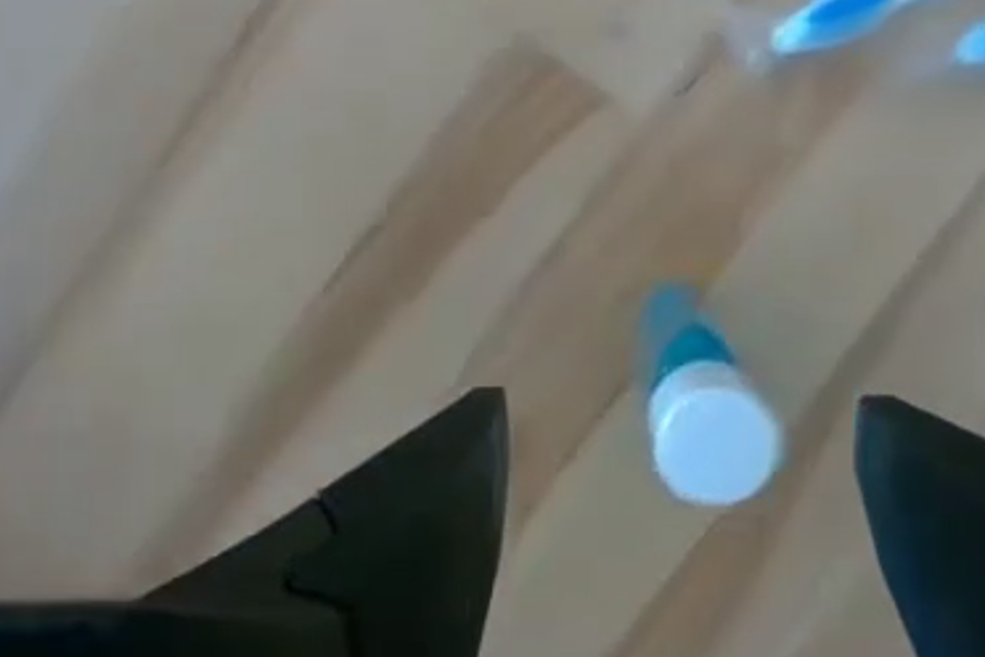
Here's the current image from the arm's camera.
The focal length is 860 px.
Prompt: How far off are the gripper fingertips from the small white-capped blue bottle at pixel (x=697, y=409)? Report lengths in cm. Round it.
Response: 4 cm

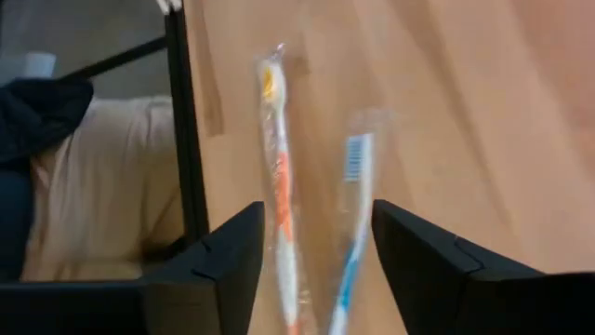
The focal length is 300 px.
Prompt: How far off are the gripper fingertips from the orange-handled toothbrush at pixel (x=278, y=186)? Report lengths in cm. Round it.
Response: 9 cm

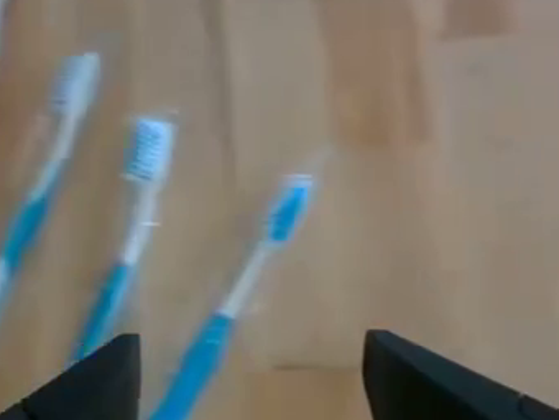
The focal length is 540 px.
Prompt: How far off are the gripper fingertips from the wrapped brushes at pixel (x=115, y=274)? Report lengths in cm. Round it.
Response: 13 cm

